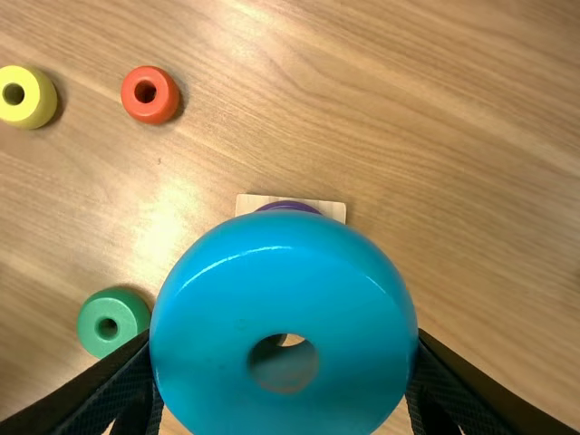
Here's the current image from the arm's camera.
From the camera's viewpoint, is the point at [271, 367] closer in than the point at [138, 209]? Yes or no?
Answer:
Yes.
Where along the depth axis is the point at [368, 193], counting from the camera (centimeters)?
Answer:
28.1cm.
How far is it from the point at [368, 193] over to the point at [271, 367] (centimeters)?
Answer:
21.5cm.
